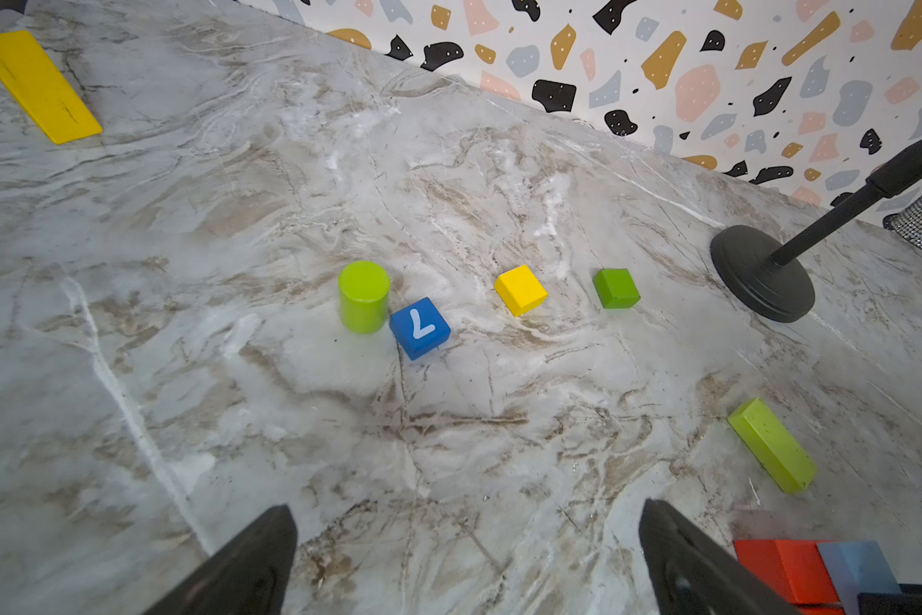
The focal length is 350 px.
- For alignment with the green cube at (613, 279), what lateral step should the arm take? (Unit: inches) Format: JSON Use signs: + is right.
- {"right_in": 5.0}
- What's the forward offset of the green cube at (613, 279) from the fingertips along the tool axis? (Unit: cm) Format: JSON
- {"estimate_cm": 22.4}
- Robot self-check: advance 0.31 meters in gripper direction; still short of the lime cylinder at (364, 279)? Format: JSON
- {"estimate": false}
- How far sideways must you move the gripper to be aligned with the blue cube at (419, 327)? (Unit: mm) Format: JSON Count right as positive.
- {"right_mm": -31}
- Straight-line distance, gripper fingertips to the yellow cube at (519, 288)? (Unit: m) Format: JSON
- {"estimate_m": 0.197}
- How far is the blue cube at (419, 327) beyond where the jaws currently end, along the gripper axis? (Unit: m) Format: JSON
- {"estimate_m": 0.146}
